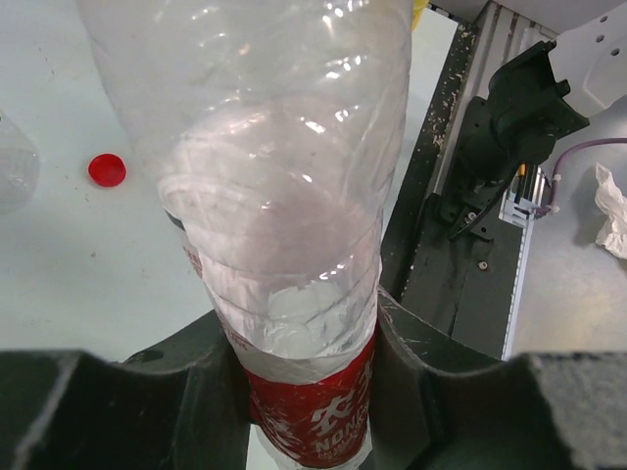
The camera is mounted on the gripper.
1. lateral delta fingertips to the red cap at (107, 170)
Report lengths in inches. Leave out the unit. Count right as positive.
-8.0
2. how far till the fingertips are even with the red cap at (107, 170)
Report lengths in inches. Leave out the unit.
8.1
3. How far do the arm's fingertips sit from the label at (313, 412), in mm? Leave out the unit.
59
